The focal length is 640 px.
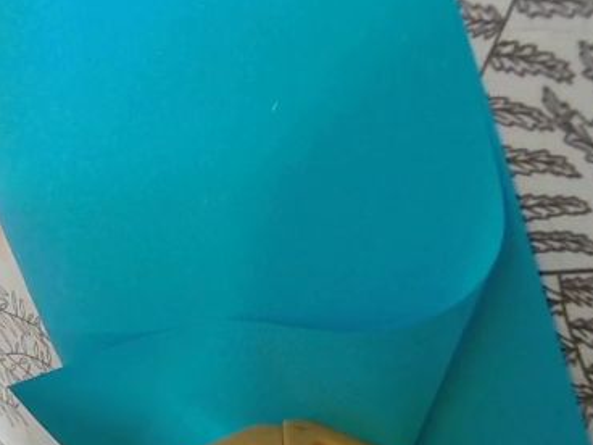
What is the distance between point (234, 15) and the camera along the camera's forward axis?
75mm

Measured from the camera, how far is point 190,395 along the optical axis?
0.344 ft

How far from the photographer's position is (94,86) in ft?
0.316

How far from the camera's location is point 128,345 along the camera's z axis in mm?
112

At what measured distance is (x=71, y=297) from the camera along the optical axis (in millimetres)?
121

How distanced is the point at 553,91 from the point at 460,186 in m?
0.013

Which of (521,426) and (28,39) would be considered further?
(28,39)

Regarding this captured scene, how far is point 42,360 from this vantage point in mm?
140

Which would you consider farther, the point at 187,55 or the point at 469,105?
the point at 187,55

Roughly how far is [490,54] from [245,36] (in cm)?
3.0

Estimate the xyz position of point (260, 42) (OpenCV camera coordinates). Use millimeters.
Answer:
(-4, -21, 74)

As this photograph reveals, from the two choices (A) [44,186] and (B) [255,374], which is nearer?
(B) [255,374]

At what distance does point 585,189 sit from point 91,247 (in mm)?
83

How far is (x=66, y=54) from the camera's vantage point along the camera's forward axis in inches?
3.87

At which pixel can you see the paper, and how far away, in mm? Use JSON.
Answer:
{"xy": [234, 113], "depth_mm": 80}

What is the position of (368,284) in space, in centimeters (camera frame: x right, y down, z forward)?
(0.8, 0.7, 7.5)

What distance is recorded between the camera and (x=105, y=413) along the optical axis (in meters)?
0.122

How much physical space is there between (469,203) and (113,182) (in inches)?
2.35
